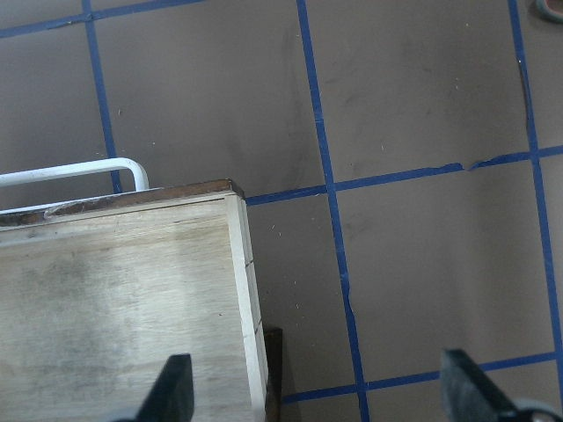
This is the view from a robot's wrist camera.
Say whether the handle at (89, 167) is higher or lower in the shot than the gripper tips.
higher
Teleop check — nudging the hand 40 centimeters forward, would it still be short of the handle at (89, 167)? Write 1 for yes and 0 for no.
0
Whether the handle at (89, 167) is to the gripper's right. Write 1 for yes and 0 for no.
0
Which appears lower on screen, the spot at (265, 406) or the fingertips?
the spot at (265, 406)
